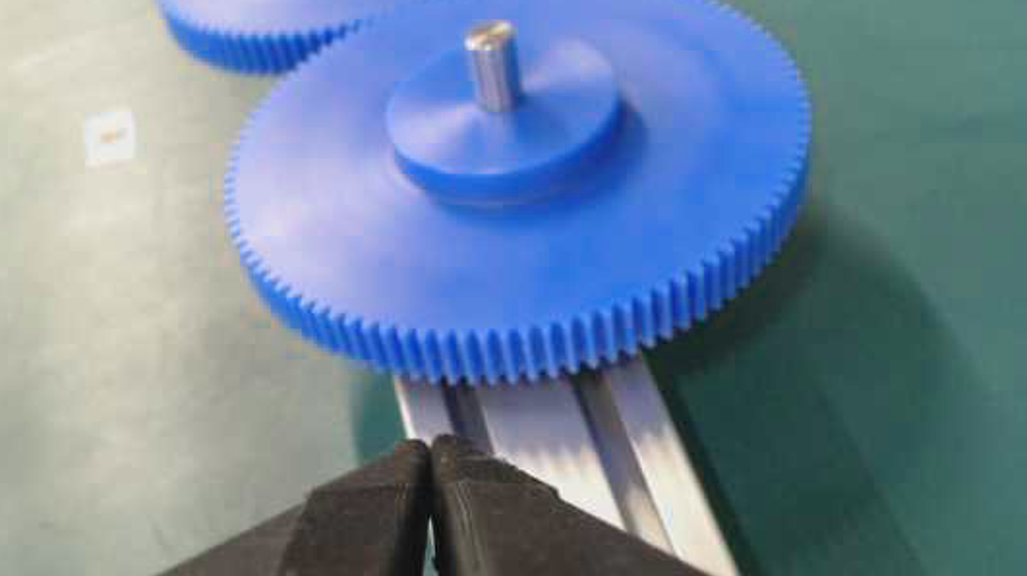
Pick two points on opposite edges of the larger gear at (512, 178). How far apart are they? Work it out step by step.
Actual size ≈ 14.6 cm
Edge pixels: (226, 205), (809, 152)
Size in pixels = √((809 − 226)² + (205 − 152)²) = 585 px
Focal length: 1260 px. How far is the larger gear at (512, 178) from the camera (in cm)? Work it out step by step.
Depth = focal length × actual size / size in pixels = 1260 × 14.6 / 585 = 31.4 cm
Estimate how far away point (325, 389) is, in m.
0.350
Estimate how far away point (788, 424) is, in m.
0.312
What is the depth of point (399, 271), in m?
0.298
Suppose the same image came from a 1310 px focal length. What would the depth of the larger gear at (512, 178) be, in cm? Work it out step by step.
Depth = focal length × actual size / size in pixels = 1310 × 14.6 / 585 = 32.7 cm
